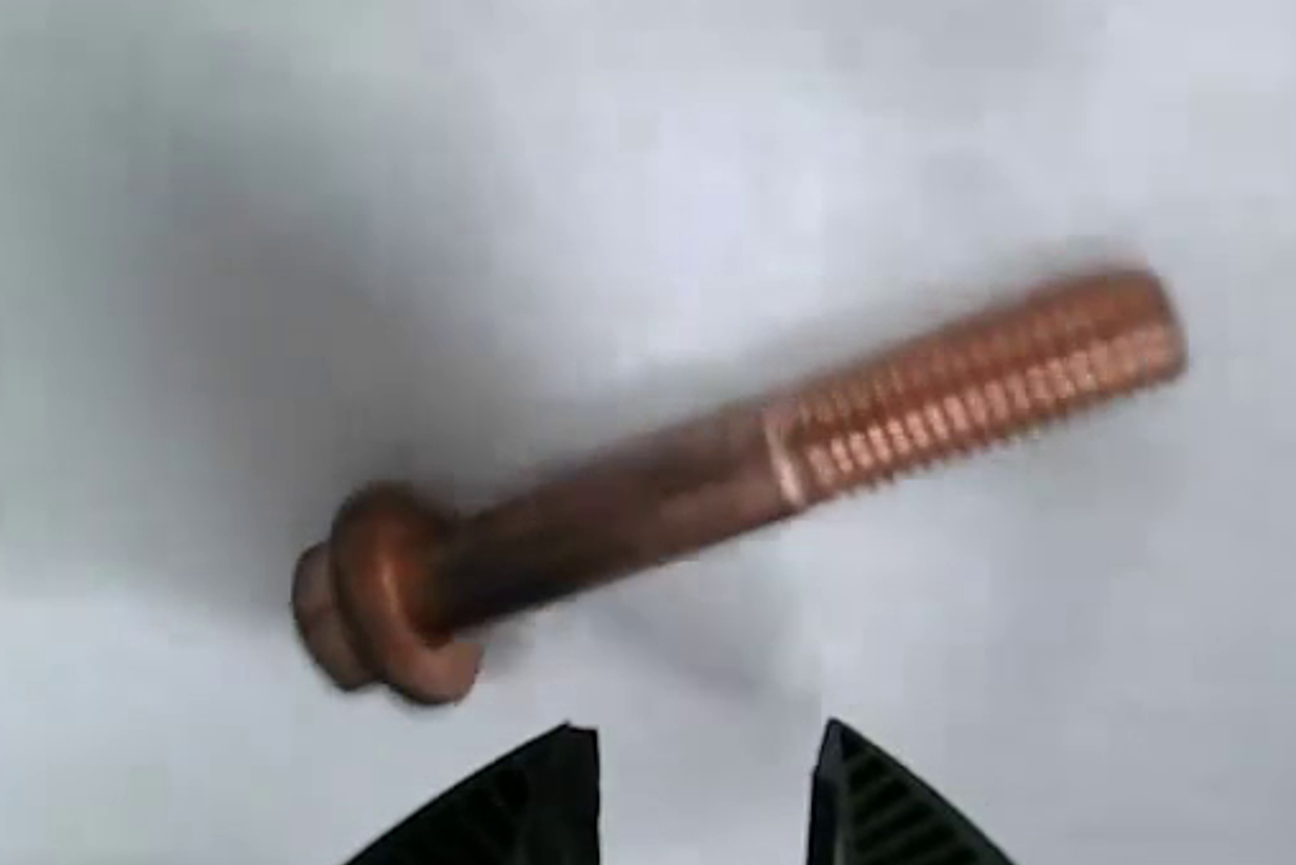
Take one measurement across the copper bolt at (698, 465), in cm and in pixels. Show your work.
Physical span ≈ 9.4 cm
Edges: (305, 642), (1136, 268)
Apparent span = sqrt((1136 - 305)^2 + (642 - 268)^2) = 911 px
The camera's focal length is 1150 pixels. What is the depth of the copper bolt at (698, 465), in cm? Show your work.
Distance from the camera = focal length * physical span / apparent span = 1150 * 9.4 / 911 = 11.9 cm
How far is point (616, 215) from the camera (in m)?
0.10
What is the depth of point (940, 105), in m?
0.09
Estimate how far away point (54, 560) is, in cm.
13.8
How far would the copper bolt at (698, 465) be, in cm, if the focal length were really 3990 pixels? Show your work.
Distance from the camera = focal length * physical span / apparent span = 3990 * 9.4 / 911 = 41.2 cm
